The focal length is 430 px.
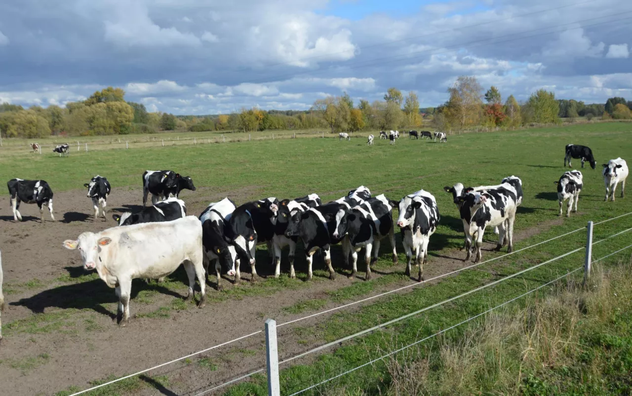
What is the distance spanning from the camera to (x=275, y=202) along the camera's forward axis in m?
12.1

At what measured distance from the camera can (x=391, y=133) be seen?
54719 millimetres

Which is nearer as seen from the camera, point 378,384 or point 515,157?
point 378,384

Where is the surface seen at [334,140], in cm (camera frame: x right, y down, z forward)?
(251, -773, 5806)

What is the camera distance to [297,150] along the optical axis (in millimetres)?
43625

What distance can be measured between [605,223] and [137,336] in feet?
50.2

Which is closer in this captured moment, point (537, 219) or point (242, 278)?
point (242, 278)

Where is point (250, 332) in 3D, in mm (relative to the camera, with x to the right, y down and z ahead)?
(-1198, 2445, 7789)

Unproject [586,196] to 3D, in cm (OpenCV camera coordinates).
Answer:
(1260, -6, 1994)

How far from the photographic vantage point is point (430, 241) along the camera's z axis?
44.0ft

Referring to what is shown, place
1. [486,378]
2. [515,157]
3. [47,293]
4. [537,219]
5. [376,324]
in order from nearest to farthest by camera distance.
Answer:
1. [486,378]
2. [376,324]
3. [47,293]
4. [537,219]
5. [515,157]

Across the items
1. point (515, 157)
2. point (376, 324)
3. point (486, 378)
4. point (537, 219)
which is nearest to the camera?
point (486, 378)

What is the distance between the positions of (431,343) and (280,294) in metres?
4.16

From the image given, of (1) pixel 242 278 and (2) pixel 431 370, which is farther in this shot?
(1) pixel 242 278

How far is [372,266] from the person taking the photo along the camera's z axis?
11336 millimetres

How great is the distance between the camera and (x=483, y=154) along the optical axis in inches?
1512

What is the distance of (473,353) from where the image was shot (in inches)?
221

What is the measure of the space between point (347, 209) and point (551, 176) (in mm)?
19742

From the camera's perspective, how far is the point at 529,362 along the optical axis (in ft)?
18.5

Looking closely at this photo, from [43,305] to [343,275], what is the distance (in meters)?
6.74

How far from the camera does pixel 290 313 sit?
8.56 m

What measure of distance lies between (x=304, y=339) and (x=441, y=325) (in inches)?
94.8

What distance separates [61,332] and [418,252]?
7.70 m
